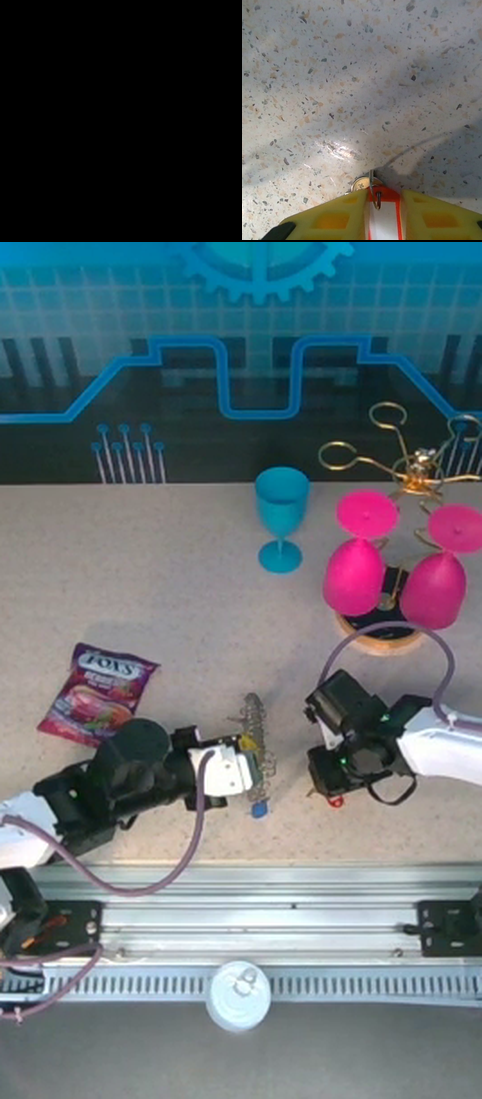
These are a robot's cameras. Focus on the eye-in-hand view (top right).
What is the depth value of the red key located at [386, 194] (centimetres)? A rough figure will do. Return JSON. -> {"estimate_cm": 10}
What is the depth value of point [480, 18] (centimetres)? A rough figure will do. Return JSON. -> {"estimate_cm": 7}
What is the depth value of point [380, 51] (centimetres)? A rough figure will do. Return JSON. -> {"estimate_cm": 9}
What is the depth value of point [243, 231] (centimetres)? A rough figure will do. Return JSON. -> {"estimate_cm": 13}
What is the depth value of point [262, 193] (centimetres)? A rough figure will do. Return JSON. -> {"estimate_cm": 12}
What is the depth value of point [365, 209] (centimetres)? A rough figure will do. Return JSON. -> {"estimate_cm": 8}
